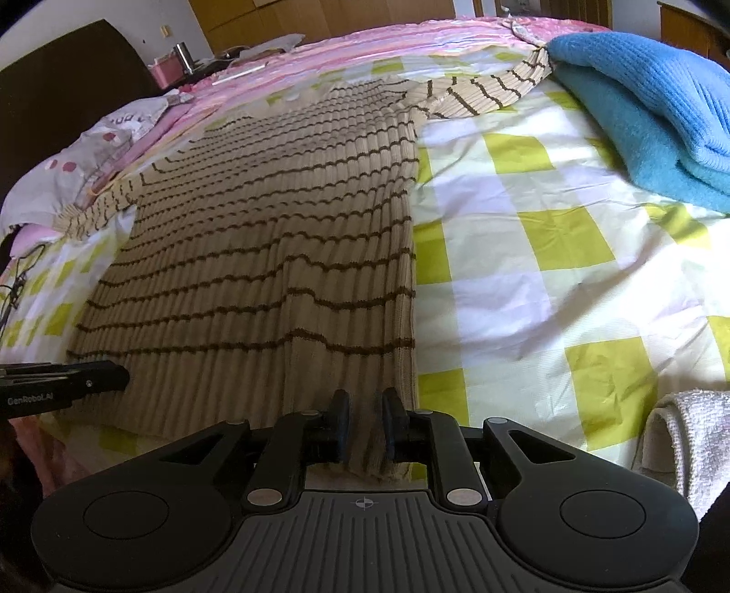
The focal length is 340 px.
How far apart, point to point, are the spot at pixel [500, 271] and the spot at pixel [643, 267] in inches? Return JSON.
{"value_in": 3.9}
How far apart, point to point, are the spot at pixel [98, 395] and the spot at pixel [476, 318] in inches? Return JSON.
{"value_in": 11.4}
How far apart, point to point, are the spot at pixel [261, 296] and the spot at pixel [124, 255] in inches? Return JSON.
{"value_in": 9.3}
How far away does the spot at pixel [500, 271] sit from the point where this was shot in inches? Return JSON.
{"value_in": 7.4}
which one closer to camera, the spot at pixel [186, 540] or the spot at pixel [476, 318]? Return JSON.
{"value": "spot at pixel [186, 540]"}
At what distance from the camera does the spot at pixel [98, 395] appear in inches? Return JSON.
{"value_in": 8.3}
What is the depth value of the spot at pixel [124, 255] in inches? Return JSON.
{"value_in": 12.4}
Under 3 inches from the camera, the spot at pixel [643, 267]? Return JSON.
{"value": false}
